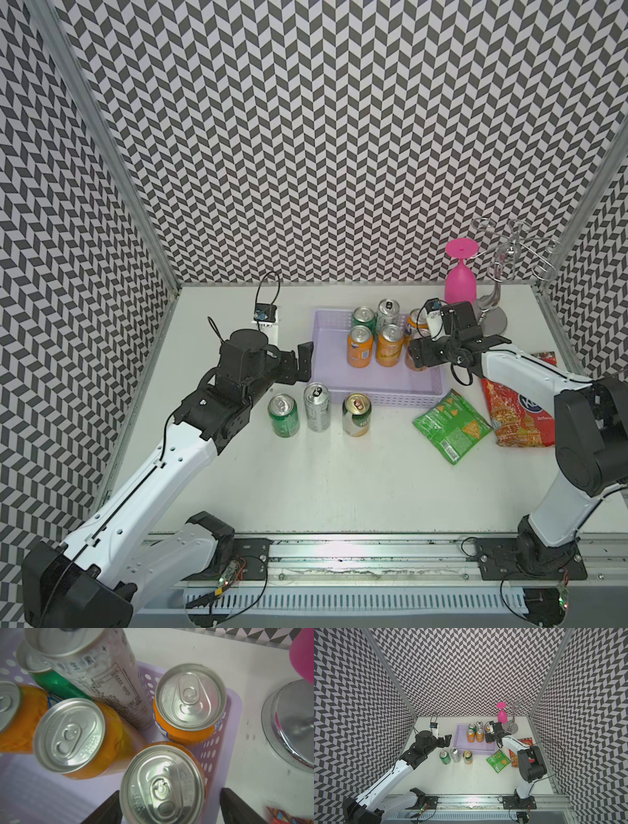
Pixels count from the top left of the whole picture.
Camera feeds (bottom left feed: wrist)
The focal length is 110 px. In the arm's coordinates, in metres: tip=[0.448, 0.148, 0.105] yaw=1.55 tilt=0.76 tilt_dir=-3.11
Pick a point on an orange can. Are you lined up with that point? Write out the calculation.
Orange can: at (163, 781)
Spot straight below the gripper: (170, 793)
Offset right in the image: about -0.005 m
Offset up in the image: about 0.012 m
Image right, in the arm's axes = (cos(yaw), sin(yaw)) = (cos(1.55), sin(1.55)) = (0.021, 1.000)
Image up, in the arm's axes = (-sin(yaw), cos(yaw)) = (-1.000, 0.021)
Move = offset right * image right + offset up * image up = -0.005 * (0.021, 1.000) + 0.012 * (-1.000, 0.021) = (-0.012, -0.005) m
New position = tip + move = (0.448, 0.148) + (-0.012, -0.005) = (0.436, 0.143) m
Length of the move = sqrt((-0.012)^2 + (-0.005)^2) = 0.013 m
Lined up (within 0.02 m)? 0.013 < 0.02, so yes
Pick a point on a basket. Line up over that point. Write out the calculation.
Basket: at (232, 709)
Spot straight below the gripper: (170, 793)
Offset right in the image: about 0.070 m
Offset up in the image: about 0.079 m
Image right, in the arm's axes = (cos(yaw), sin(yaw)) = (cos(1.55), sin(1.55)) = (0.021, 1.000)
Image up, in the arm's axes = (-sin(yaw), cos(yaw)) = (-1.000, 0.021)
Move = offset right * image right + offset up * image up = 0.070 * (0.021, 1.000) + 0.079 * (-1.000, 0.021) = (-0.078, 0.072) m
New position = tip + move = (0.448, 0.148) + (-0.078, 0.072) = (0.370, 0.220) m
Length of the move = sqrt((-0.078)^2 + 0.072^2) = 0.106 m
Lined up to begin with (within 0.02 m)? 0.106 >= 0.02, so no
